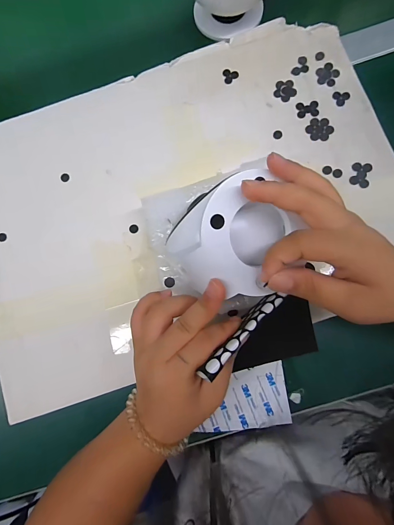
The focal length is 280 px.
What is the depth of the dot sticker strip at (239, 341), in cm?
20.0
